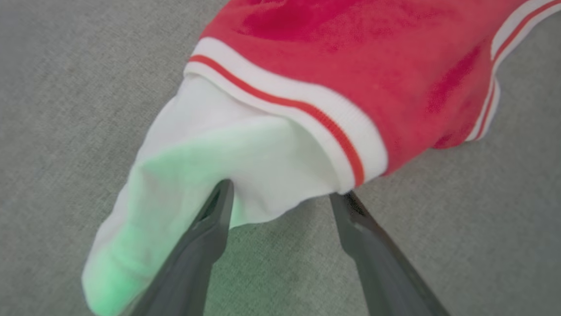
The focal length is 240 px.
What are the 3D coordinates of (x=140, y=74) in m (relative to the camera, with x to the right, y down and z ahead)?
(-0.096, -0.057, 0.164)

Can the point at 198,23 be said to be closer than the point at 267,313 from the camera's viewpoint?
No

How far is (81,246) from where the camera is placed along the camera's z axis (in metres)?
0.140

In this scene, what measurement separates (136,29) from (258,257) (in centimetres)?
17.7

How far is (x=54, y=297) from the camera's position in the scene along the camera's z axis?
0.135 metres

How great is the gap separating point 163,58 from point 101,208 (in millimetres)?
105

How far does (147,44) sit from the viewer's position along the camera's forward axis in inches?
6.61

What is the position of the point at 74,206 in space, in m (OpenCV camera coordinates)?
(-0.125, 0.030, 0.145)

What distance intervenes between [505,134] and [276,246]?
0.165 metres

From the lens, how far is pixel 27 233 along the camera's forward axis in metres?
0.144

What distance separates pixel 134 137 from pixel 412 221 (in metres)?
0.177

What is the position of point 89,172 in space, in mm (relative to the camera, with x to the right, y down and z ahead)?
(-119, 9, 150)

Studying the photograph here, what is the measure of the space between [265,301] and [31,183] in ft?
0.540

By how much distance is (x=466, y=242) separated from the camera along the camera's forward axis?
143mm

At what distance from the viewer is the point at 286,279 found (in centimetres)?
13.3

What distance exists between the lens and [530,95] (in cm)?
16.1

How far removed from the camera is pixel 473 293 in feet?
0.459

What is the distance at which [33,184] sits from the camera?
5.93 inches

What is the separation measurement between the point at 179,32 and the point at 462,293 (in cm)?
24.8
